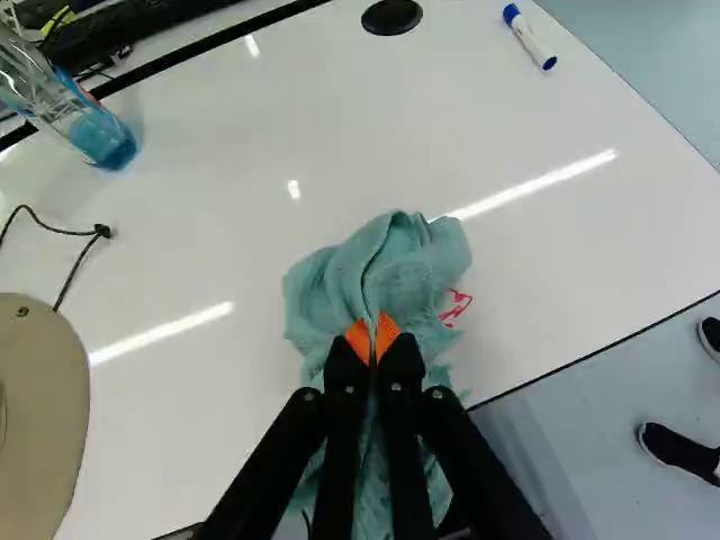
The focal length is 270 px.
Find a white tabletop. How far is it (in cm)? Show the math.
Position in the image: (226, 236)
Edges: (81, 337), (644, 101)
Size in the image = √((644 - 81)² + (337 - 101)²) = 610 px
Actual size ≈ 67.7 cm
Distance from the camera = focal length · actual size / size in the image = 270 · 67.7 / 610 = 30.0 cm
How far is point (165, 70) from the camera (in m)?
0.413
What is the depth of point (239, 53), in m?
0.405
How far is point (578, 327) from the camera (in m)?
0.230
